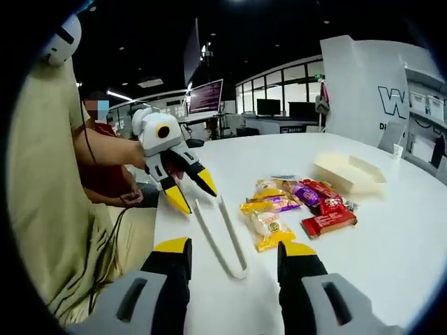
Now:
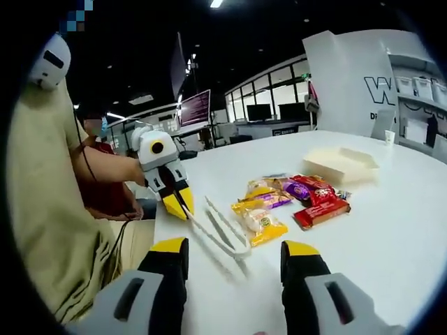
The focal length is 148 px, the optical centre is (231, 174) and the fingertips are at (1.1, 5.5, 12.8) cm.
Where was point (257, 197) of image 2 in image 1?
[266, 199]
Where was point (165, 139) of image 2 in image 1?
[172, 123]
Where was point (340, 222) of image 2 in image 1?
[347, 234]
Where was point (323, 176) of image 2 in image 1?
[332, 184]
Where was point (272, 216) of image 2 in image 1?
[280, 220]
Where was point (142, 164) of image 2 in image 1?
[145, 149]
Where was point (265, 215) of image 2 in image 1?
[274, 220]
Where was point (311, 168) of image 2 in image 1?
[320, 173]
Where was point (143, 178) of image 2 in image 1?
[144, 164]
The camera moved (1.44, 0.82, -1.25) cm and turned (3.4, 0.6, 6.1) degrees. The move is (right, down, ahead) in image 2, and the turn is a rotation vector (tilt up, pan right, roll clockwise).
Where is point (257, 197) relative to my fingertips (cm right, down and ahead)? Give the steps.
Same point in image 1: (266, 199)
Lens distortion: small
Without the rotation = (266, 199) rotated by (-3.4, -0.6, -6.1) degrees = (268, 204)
Parallax in x = 268 − 257 = 11 px
Pixels from centre = 268 − 231 = 37 px
Depth = (focal length × move right − pixels from centre × move ahead) ÷ parallax = (148 × 1.44 − 37 × (-1.25)) ÷ 11 = (213.12 − (-46.25)) ÷ 11 = 259.37 ÷ 11 = 23.6 cm
Right of the camera = (x − centre x) × depth ÷ focal length = (257 − 231) × 23.6 ÷ 148 = 4.1 cm
Down from the camera = (y − centre y) × depth ÷ focal length = (197 − 174) × 23.6 ÷ 148 = 3.7 cm
From the fingertips = (right, down, depth) − fingertips = (4.1, 3.7, 23.6) − (1.1, 5.5, 12.8) = (3.0, -1.8, 10.8) cm
Between the fingers? no
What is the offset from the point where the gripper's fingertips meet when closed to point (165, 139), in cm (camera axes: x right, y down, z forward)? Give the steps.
Same point in image 1: (172, 123)
Lens distortion: small
Without the rotation = (172, 123) rotated by (-3.4, -0.6, -6.1) degrees = (167, 139)
Parallax in x = 167 − 165 = 2 px, too small to triangulate
Depth by eye ≈ 23.7 cm
Right of the camera ≈ -11.8 cm
Down from the camera ≈ -6.3 cm
From the fingertips = (right, down, depth) − fingertips = (-11.8, -6.3, 23.7) − (1.1, 5.5, 12.8) = (-12.9, -11.8, 10.9) cm
Between the fingers? no
